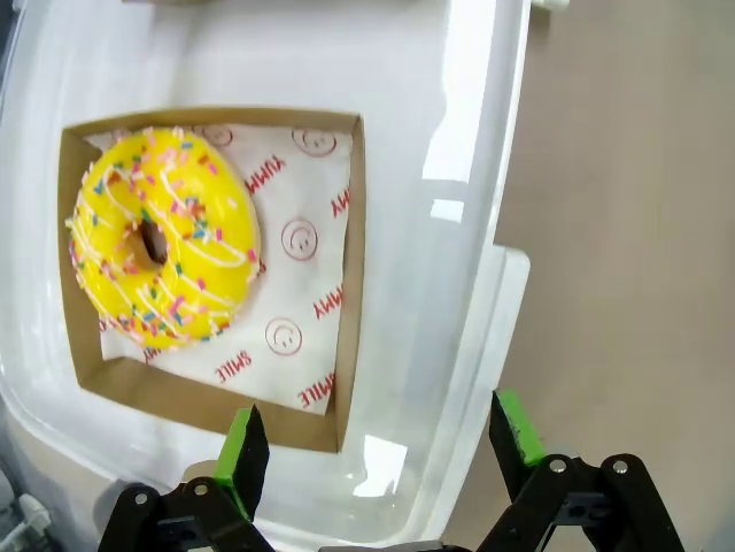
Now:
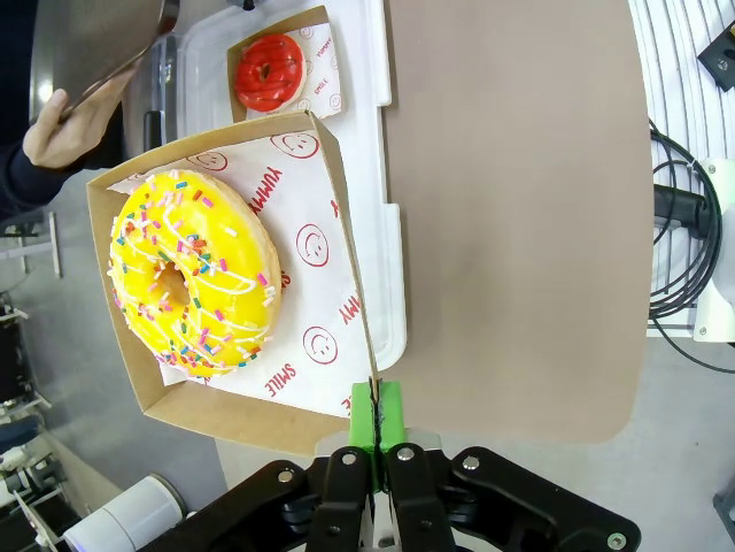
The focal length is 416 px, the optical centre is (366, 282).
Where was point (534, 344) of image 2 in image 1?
hidden
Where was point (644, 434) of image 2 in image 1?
hidden
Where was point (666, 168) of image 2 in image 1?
out of view
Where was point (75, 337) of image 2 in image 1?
out of view
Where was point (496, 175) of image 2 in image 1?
[694, 242]
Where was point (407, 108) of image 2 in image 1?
[569, 40]
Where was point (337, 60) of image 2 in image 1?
out of view
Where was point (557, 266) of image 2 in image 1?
[710, 410]
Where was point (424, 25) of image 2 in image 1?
out of view
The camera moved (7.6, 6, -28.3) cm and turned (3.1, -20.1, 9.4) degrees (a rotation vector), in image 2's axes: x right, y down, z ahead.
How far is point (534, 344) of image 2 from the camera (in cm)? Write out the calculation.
Match in image 1: hidden, so can't triangulate
Estimated depth: about 39.9 cm
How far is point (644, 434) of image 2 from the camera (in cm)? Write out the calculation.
Match in image 1: hidden, so can't triangulate
Estimated depth: about 107.3 cm
